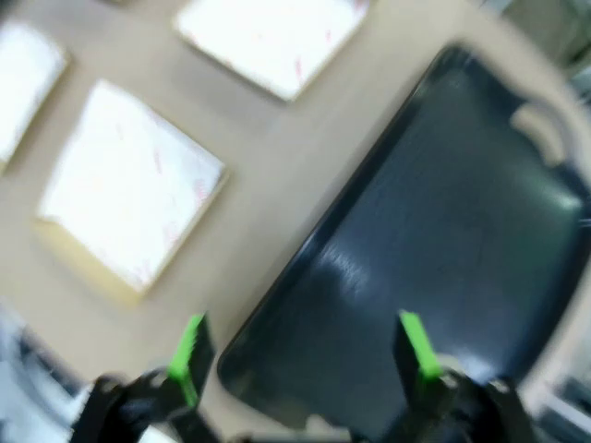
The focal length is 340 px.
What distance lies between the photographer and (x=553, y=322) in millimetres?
281

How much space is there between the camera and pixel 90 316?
262 millimetres

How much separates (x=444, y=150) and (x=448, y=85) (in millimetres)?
68

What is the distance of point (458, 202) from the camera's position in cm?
28.1

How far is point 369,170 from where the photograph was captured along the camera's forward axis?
267 millimetres

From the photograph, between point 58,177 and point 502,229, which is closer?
point 58,177

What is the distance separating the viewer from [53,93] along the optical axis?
25.0cm

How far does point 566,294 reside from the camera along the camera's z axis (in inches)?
11.16

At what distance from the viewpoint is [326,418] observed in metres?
0.276

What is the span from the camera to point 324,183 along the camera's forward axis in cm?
27.1

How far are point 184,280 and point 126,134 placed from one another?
137mm

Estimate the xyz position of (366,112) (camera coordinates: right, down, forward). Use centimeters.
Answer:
(5.7, -10.0, 27.1)

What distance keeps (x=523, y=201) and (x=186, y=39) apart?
36.1 cm

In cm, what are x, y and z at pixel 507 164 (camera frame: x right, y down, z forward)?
(20.6, -6.4, 28.5)

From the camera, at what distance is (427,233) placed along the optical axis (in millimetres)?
279

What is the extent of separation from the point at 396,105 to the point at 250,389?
27.4 centimetres

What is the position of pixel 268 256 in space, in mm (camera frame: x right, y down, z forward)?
(-26, 22, 270)

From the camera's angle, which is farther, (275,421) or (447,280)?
(447,280)

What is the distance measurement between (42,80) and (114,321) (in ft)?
0.842

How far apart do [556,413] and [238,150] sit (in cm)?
51.5
